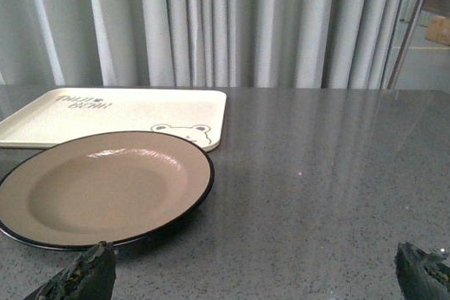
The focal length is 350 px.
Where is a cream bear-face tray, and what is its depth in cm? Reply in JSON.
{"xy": [66, 114], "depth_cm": 64.6}
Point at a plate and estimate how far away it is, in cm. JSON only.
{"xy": [116, 188], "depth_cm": 39.5}
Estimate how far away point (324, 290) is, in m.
0.29
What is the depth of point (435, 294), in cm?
8.3
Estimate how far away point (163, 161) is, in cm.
42.8
